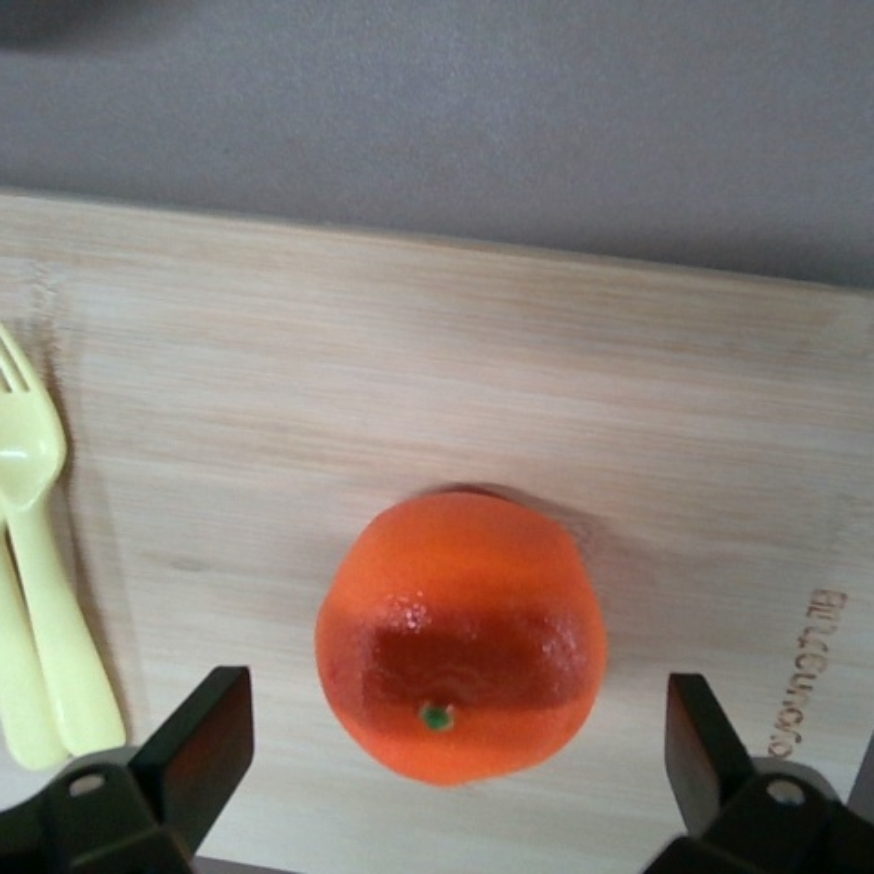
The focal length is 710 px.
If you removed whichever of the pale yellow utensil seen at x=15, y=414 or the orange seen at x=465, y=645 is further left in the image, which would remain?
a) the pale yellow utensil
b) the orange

b

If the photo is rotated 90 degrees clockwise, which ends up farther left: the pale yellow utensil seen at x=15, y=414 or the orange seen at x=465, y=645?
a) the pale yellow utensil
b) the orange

b

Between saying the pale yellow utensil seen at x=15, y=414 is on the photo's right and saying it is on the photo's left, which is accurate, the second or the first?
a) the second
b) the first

a

